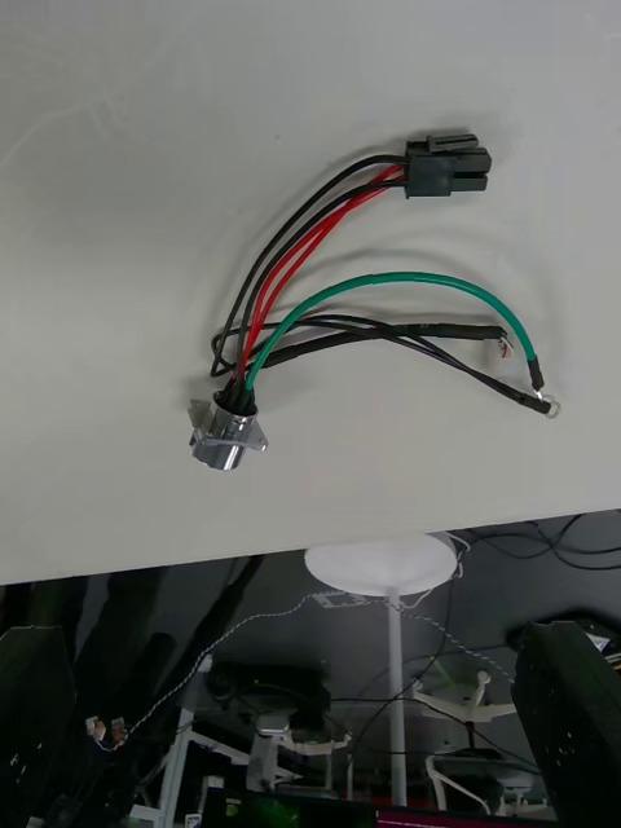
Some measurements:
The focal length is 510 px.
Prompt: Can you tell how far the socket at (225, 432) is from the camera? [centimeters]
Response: 22.5 centimeters

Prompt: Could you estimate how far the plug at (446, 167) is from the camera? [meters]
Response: 0.144 meters

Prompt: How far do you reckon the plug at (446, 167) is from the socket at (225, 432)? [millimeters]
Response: 136 millimeters

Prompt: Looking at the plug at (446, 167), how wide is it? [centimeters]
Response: 1.6 centimeters

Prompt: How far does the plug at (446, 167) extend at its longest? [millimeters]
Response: 24 millimeters

